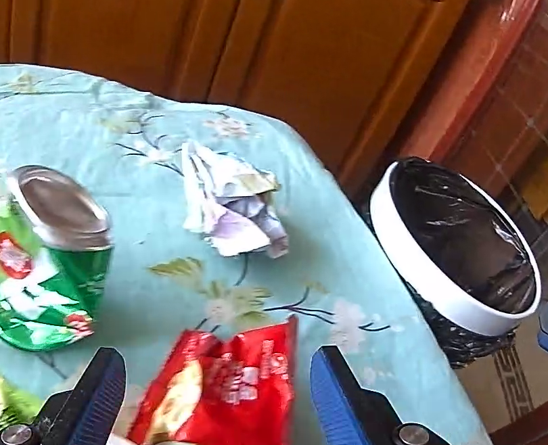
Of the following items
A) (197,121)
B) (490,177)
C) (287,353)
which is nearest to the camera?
(287,353)

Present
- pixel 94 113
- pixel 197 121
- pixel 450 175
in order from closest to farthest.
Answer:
pixel 94 113, pixel 197 121, pixel 450 175

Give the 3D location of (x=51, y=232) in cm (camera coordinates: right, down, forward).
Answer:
(-8.4, 0.3, 14.2)

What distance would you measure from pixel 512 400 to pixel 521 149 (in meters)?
0.74

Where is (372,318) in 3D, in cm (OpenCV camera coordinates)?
(7.1, 6.6, 28.6)

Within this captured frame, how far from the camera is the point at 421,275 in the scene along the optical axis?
31.8 cm

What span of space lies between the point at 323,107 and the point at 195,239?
28.53 inches

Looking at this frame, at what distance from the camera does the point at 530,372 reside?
3.559 ft

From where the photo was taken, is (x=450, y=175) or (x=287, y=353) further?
(x=450, y=175)

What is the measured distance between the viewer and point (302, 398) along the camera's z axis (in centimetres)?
22.2

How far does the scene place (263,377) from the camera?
185 millimetres

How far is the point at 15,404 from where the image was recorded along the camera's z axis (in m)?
0.13

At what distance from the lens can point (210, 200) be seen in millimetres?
251

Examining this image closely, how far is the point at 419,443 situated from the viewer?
0.239 feet

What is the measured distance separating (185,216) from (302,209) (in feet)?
0.33

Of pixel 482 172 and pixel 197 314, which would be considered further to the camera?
pixel 482 172

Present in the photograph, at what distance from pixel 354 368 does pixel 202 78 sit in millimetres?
740

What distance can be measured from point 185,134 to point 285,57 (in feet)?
1.81

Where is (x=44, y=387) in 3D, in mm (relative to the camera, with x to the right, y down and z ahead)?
(-110, 80, 170)

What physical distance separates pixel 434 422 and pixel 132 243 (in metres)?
0.23

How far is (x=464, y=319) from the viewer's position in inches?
12.25

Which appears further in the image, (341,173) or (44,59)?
(341,173)

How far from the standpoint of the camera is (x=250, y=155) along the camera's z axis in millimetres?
373
